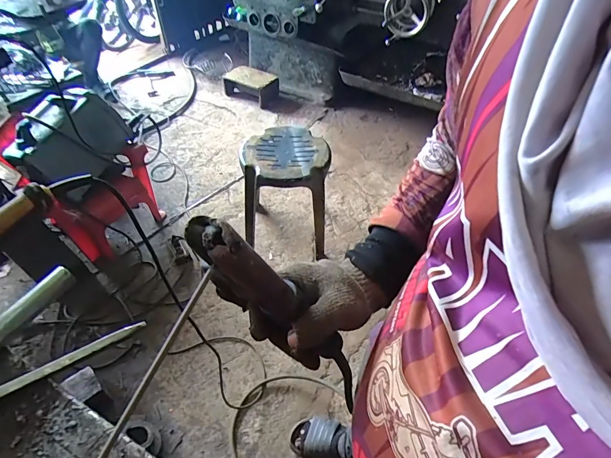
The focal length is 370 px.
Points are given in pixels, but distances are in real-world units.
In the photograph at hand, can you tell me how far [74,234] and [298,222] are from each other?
88.3 centimetres

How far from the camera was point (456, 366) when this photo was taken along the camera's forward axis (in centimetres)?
21.6

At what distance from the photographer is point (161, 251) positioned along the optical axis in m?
1.558

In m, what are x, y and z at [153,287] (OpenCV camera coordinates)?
(-0.585, 0.225, 1.435)

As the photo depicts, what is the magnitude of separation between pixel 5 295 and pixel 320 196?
123.5 cm

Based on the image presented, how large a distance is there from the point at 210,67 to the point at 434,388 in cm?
263.2

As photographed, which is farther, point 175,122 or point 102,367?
point 175,122

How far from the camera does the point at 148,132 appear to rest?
6.519 ft

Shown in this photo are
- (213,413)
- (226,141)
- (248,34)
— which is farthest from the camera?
(248,34)

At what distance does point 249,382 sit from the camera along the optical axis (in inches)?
47.90

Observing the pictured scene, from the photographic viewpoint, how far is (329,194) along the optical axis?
181.8 cm

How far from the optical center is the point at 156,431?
42.96 inches

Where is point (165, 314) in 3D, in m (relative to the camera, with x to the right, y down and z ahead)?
(-0.523, 0.320, 1.399)

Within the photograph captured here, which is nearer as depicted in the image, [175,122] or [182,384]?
[182,384]

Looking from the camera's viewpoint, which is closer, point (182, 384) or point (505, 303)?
point (505, 303)

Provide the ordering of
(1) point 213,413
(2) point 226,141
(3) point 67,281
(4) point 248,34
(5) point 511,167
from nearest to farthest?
1. (5) point 511,167
2. (3) point 67,281
3. (1) point 213,413
4. (2) point 226,141
5. (4) point 248,34

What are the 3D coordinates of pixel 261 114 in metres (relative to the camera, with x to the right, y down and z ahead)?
(-0.260, -0.687, 2.236)

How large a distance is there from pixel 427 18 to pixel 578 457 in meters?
1.713

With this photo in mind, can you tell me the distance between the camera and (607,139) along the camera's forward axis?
14.1 cm

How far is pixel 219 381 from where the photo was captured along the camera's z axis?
120.8 centimetres

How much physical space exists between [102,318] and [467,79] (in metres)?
1.449

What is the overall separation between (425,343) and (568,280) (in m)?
0.112

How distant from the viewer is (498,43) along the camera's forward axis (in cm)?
21.3
